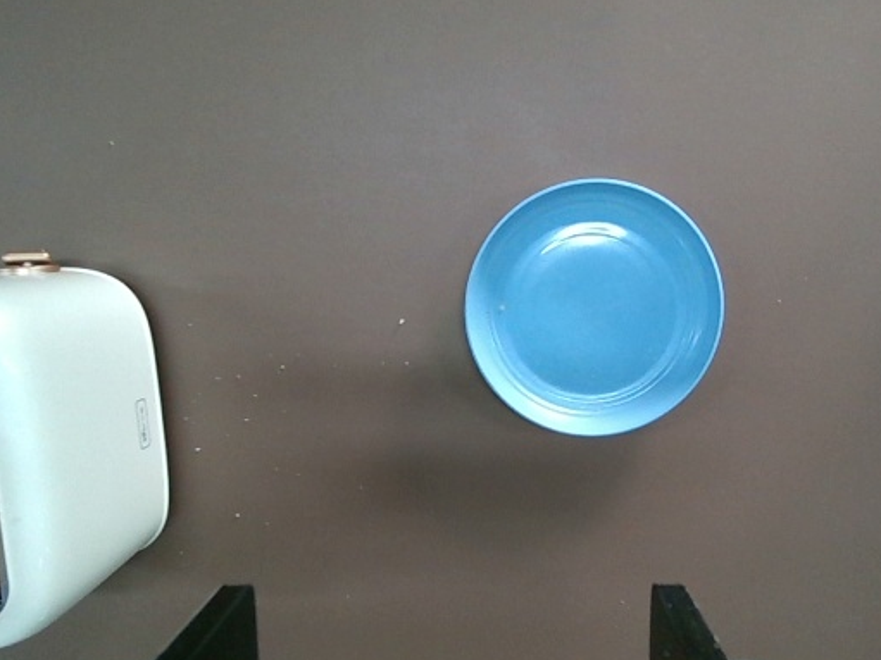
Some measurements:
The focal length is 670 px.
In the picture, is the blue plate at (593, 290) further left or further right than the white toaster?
right
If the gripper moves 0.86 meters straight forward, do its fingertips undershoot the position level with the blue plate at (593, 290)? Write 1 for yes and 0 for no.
0
